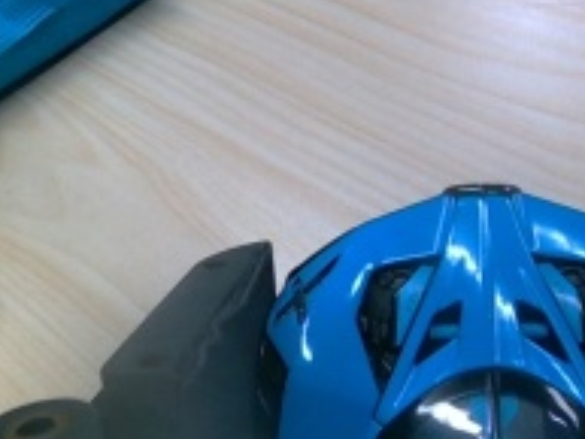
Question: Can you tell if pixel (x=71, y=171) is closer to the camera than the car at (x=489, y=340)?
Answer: no

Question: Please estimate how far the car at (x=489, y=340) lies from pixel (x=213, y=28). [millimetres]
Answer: 237mm

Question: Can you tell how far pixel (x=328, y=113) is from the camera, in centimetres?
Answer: 22.7cm

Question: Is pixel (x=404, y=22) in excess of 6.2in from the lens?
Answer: yes

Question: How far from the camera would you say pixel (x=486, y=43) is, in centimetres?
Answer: 22.9cm

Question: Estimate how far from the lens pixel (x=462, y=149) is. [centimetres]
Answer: 20.0cm

